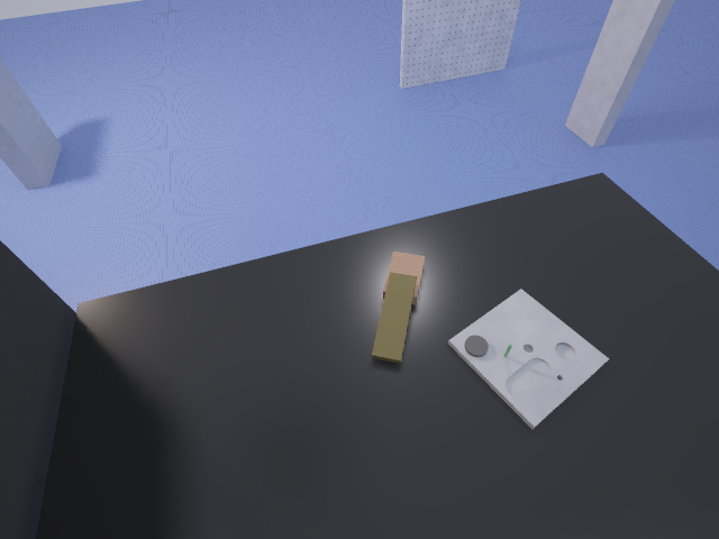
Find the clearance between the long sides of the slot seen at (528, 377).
roughly 0.03 m
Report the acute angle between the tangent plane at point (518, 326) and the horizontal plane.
roughly 0°
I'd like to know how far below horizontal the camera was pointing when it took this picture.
roughly 50°
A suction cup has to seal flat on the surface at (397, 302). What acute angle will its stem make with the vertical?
roughly 11°
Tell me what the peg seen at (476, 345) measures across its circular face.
roughly 0.03 m
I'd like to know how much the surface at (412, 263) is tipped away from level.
roughly 0°
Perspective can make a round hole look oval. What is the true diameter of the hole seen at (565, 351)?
roughly 0.03 m
